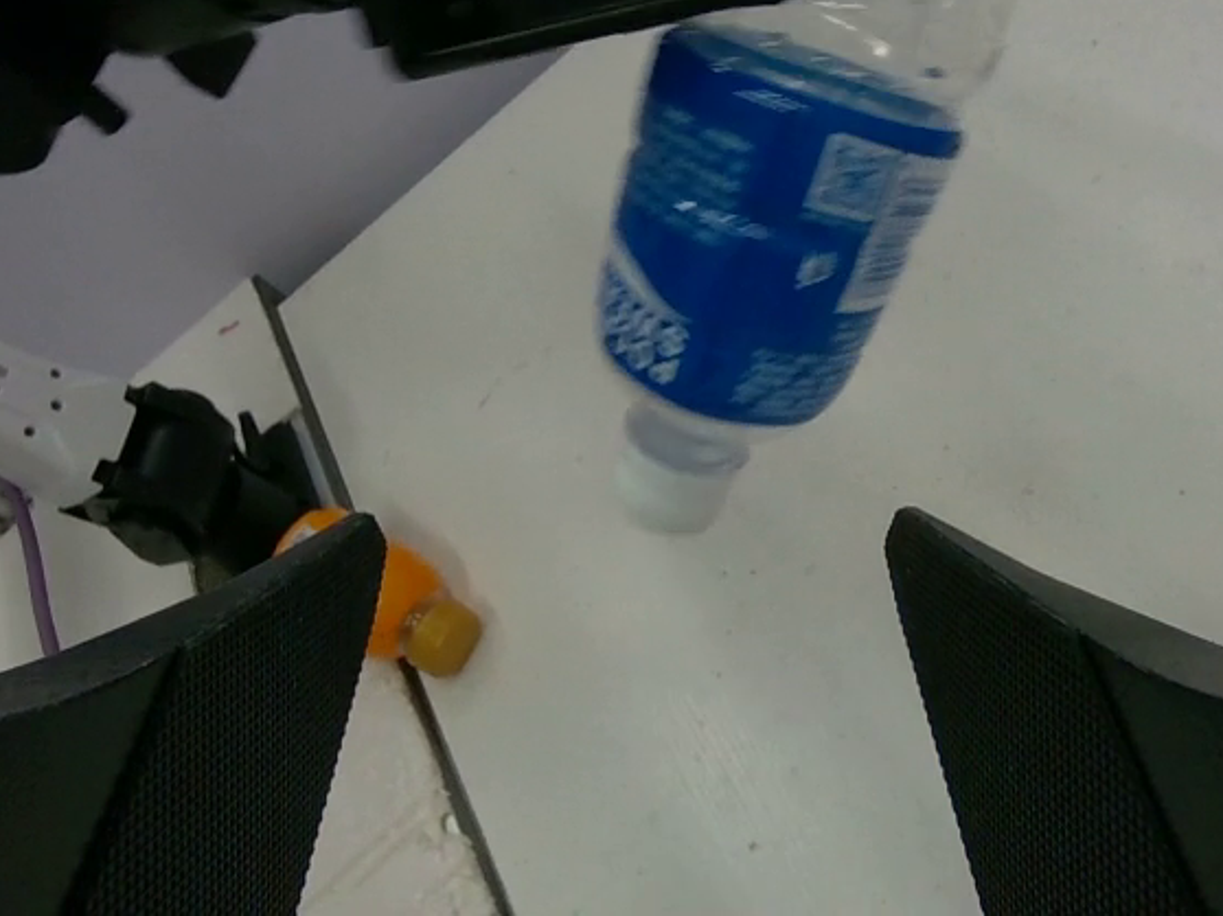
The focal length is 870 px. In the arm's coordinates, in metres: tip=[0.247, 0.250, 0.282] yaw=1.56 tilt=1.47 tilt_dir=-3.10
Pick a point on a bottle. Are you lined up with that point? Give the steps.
Bottle: pixel (798, 136)
Going straight down, the gripper lands at: (931, 769)
Offset right in the image ≈ 0.040 m (as if seen from straight overhead; perspective puts the point's pixel left of the landing spot)
Offset up in the image ≈ 0.058 m
Image right, in the arm's axes = (cos(yaw), sin(yaw)) = (cos(1.56), sin(1.56)) = (0.011, 1.000)
Image up, in the arm's axes = (-sin(yaw), cos(yaw)) = (-1.000, 0.011)
Move = offset right · image right + offset up · image up = 0.040 · (0.011, 1.000) + 0.058 · (-1.000, 0.011) = (-0.058, 0.041) m
Goal = tip + move = (0.247, 0.250) + (-0.058, 0.041) = (0.189, 0.291) m
Distance to move = √((-0.058)² + 0.041²) = 0.071 m
Lined up (within 0.02 m)? 0.071 ≥ 0.02, so no
